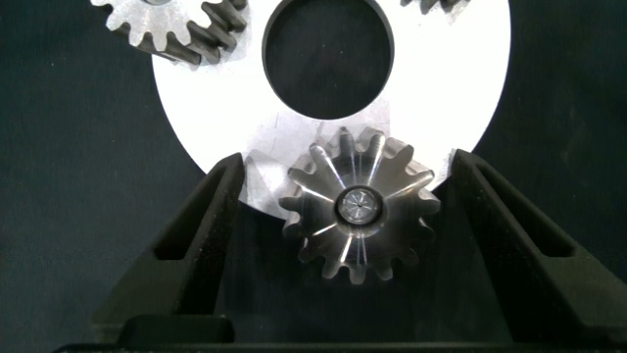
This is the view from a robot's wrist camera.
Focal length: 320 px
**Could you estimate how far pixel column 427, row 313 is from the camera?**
Roughly 14.5 cm

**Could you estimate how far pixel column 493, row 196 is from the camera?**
Roughly 9.7 cm

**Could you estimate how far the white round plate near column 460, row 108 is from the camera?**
Roughly 12.1 cm

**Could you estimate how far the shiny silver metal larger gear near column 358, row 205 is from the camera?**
Roughly 10.3 cm

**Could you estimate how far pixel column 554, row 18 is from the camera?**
Roughly 12.1 cm

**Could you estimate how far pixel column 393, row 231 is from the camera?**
Roughly 10.3 cm

